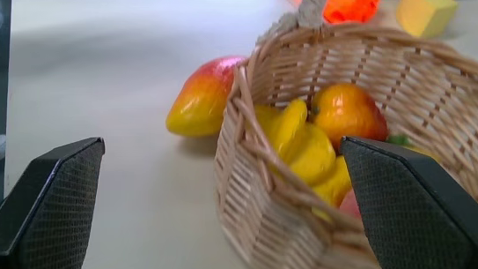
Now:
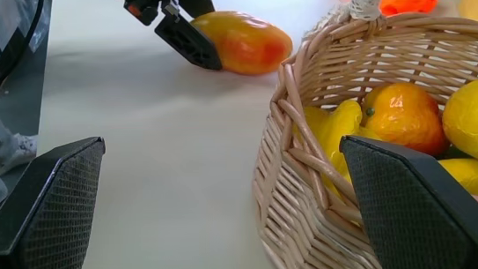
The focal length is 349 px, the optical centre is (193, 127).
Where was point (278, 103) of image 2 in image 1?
[233, 101]
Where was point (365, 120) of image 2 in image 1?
[313, 117]
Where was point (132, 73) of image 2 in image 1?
[97, 72]
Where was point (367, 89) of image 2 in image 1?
[315, 88]
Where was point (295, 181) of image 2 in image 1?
[247, 169]
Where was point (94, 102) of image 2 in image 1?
[61, 100]
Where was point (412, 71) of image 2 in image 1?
[353, 73]
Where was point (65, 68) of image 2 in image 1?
[30, 67]
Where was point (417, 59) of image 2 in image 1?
[357, 62]
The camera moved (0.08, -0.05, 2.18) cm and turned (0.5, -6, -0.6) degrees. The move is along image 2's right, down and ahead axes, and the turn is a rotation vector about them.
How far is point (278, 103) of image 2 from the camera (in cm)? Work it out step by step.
Same point in image 1: (233, 101)
Lens distortion: small
Without the rotation = (233, 101) rotated by (-0.5, 6, 0.6) degrees = (271, 104)
Shift in x = 271 − 278 = -7 px, too small to triangulate
Estimated depth ≈ 18.1 cm
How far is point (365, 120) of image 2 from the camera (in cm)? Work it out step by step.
Same point in image 1: (313, 117)
Lens distortion: small
Without the rotation = (313, 117) rotated by (-0.5, 6, 0.6) degrees = (356, 121)
Shift in x = 356 − 365 = -9 px, too small to triangulate
Estimated depth ≈ 26.3 cm
